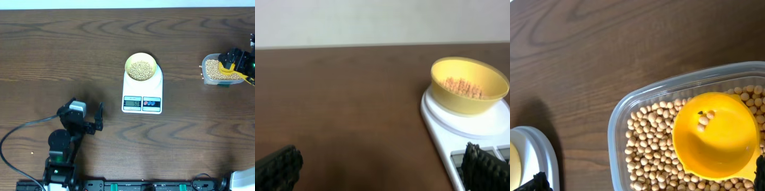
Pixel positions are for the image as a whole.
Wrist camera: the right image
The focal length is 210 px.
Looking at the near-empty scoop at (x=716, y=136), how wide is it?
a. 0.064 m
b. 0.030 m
a
